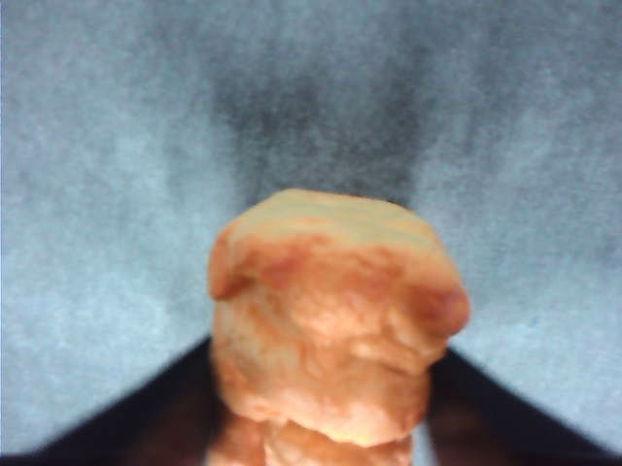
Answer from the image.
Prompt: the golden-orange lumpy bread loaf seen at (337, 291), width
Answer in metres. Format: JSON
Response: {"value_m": 0.048}

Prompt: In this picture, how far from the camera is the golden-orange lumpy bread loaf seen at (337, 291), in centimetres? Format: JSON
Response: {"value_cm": 7.5}

